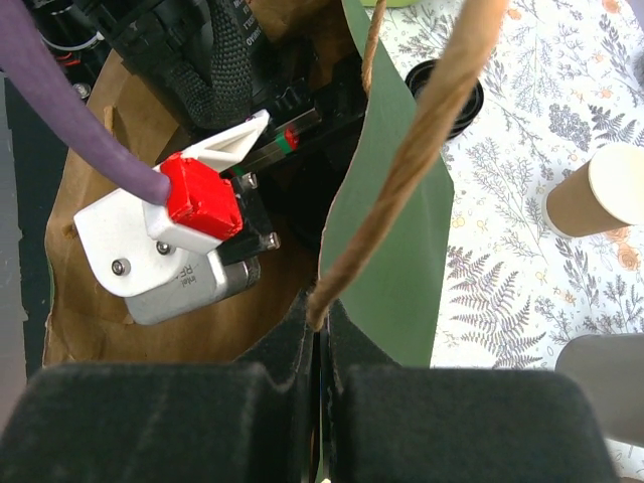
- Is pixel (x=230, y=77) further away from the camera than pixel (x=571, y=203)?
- No.
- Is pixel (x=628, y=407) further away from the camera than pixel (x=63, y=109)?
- Yes.
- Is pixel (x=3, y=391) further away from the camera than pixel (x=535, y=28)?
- No.
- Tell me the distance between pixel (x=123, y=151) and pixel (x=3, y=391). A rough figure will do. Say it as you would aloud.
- Thirty-nine centimetres.
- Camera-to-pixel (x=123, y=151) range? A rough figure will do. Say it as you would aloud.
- Eight centimetres.
